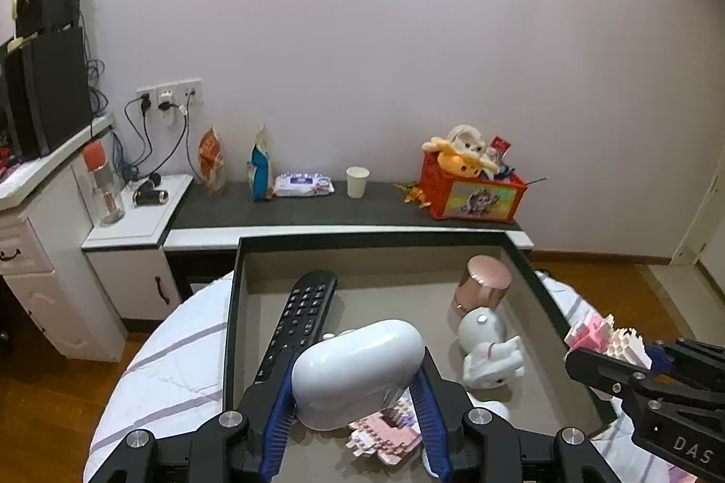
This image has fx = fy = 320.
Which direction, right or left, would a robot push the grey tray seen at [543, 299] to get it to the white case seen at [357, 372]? Left
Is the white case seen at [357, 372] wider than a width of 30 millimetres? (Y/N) Y
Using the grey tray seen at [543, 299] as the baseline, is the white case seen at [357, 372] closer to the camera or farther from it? Closer
